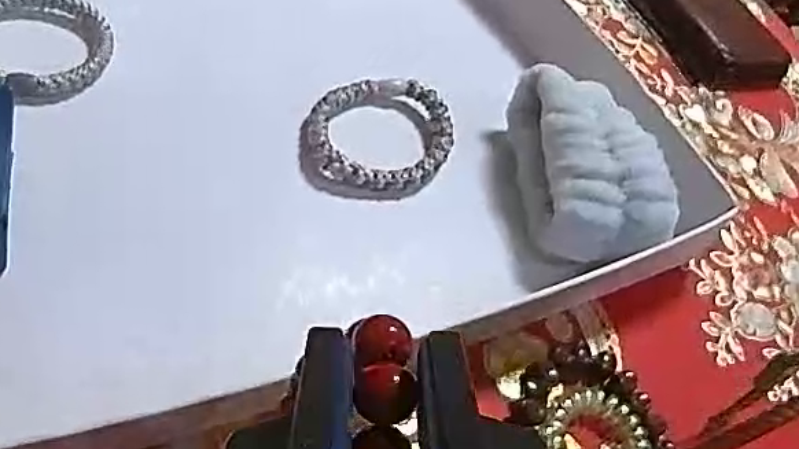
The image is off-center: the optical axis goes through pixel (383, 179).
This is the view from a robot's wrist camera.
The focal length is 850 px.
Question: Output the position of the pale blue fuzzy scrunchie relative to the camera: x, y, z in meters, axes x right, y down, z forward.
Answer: (0.077, 0.003, 0.299)

